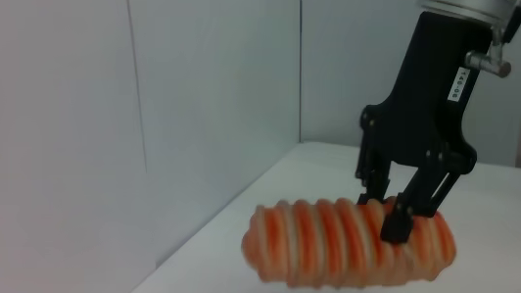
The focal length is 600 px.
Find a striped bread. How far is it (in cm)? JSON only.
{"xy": [349, 242], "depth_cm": 42.8}
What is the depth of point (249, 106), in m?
0.80
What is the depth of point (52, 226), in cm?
49.5
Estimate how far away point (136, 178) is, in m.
0.59
